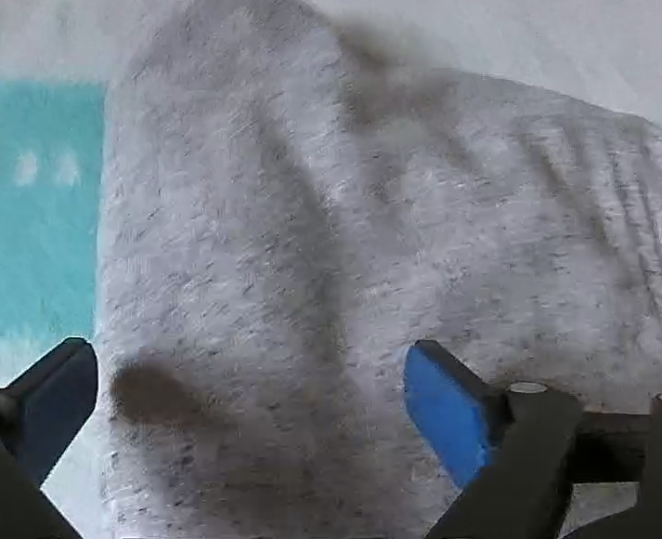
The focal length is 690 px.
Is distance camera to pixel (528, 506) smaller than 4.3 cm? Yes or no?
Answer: No.
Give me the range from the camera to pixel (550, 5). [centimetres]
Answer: The camera is 40.4 cm from pixel (550, 5).
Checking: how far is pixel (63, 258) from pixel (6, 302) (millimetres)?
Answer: Looks like 25 mm.
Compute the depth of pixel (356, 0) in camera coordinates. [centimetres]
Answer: Looks like 33.9 cm.
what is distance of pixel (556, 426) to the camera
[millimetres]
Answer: It's 95 mm away.
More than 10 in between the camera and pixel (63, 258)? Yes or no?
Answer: No.
